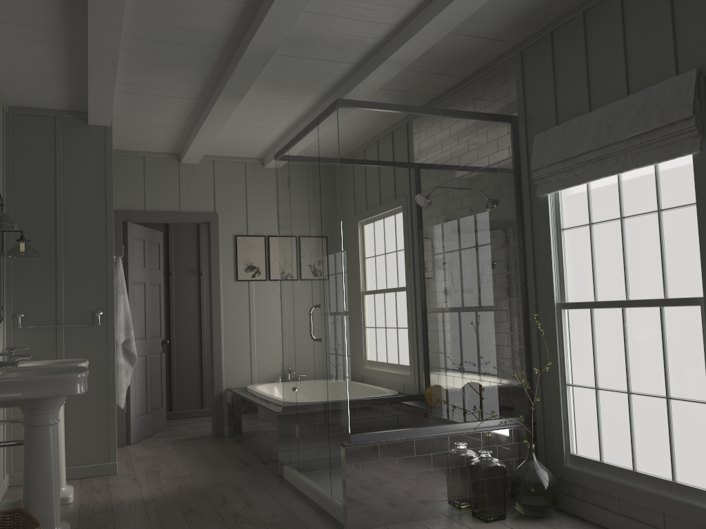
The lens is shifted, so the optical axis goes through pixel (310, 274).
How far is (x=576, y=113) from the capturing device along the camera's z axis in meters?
3.34

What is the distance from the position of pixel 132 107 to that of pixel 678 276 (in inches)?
149

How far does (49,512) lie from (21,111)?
9.66 ft

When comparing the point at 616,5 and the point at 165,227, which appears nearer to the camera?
the point at 616,5

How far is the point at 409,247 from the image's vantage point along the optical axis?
3.51m

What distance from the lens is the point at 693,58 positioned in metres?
2.69

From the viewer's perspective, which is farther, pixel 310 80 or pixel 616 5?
pixel 310 80

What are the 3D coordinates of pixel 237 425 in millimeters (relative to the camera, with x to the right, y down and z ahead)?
(-668, 1386, 5577)

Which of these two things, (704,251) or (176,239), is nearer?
(704,251)

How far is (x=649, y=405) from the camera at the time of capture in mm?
2939

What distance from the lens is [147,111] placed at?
4773 mm

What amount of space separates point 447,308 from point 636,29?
171 cm

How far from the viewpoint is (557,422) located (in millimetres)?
3480

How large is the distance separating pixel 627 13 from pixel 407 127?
1226mm

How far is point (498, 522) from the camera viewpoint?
3296 mm

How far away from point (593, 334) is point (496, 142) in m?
1.31

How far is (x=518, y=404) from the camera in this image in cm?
369

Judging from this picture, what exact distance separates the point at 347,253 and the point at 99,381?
2387 millimetres

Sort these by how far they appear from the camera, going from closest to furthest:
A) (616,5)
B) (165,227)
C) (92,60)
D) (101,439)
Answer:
(616,5)
(92,60)
(101,439)
(165,227)

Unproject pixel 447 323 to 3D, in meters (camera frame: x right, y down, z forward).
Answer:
(0.80, 0.29, 3.56)

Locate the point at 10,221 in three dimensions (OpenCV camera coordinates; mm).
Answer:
(-1441, -253, 2930)

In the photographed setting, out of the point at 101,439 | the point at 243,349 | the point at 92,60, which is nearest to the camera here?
the point at 92,60

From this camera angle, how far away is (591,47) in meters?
3.23
